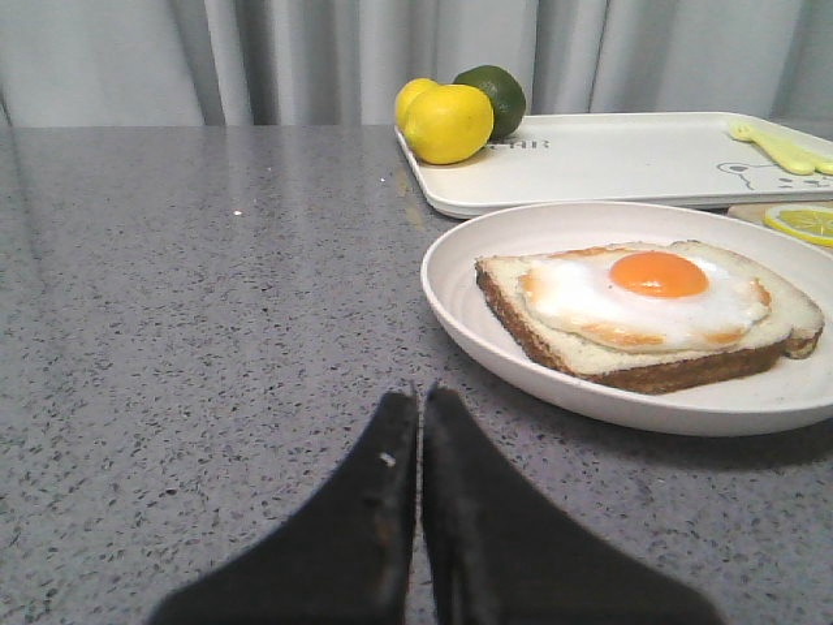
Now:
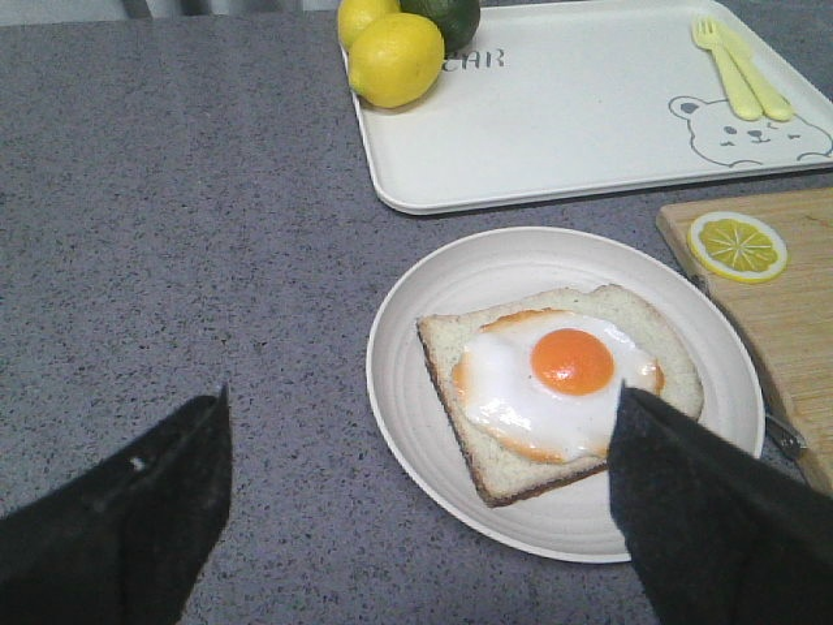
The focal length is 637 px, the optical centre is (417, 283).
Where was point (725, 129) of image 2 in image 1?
[780, 179]
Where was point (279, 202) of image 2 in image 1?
[331, 212]
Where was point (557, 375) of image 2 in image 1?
[644, 284]
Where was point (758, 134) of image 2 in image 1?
[815, 182]
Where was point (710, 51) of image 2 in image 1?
[750, 141]
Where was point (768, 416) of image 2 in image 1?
out of view
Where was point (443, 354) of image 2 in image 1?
[506, 280]
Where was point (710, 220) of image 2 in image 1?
[785, 209]
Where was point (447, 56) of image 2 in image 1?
[494, 138]
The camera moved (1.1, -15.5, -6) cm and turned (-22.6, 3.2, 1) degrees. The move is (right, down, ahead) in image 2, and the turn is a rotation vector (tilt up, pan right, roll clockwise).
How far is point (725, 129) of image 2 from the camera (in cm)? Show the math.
Same point in image 1: (780, 179)
Lens distortion: small
Without the rotation = (780, 179) rotated by (22.6, -3.2, -1) degrees = (783, -112)
Disparity in y = -112 - 129 = -241 px
Pixels from centre = -112 - 283 = -395 px
Depth = (focal length · move down - pixels from centre · move ahead) / disparity = (637 · (-15.5) - (-395) · (-6)) / (-241) = (-9873.5 - 2370) / (-241) = -12243.5 / (-241) = 50.8 cm
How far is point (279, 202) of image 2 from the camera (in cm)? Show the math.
Same point in image 1: (331, 212)
Lens distortion: small
Without the rotation = (331, 212) rotated by (22.6, -3.2, -1) degrees = (276, -70)
Disparity in y = -70 - 202 = -272 px
Pixels from centre = -70 - 283 = -353 px
Depth = (focal length · move down - pixels from centre · move ahead) / disparity = (637 · (-15.5) - (-353) · (-6)) / (-272) = (-9873.5 - 2118) / (-272) = -11991.5 / (-272) = 44.1 cm
